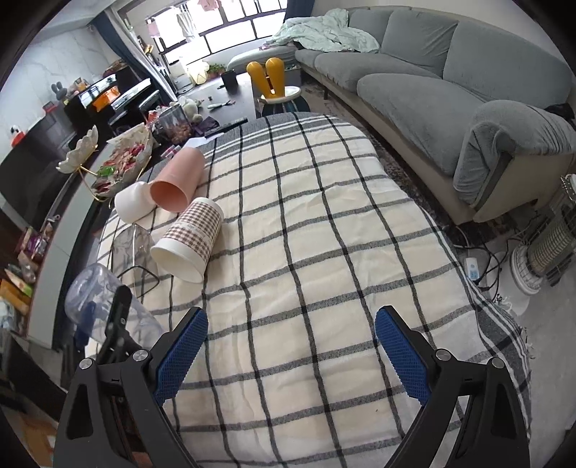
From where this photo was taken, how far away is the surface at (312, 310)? ~21.7 cm.
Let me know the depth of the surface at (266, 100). ~111.2 cm.
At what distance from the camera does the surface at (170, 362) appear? ~6.8 cm.
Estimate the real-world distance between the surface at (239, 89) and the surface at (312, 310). ~123.1 cm.
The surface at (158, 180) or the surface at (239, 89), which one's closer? The surface at (158, 180).
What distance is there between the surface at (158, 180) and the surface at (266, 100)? ~114.1 cm.
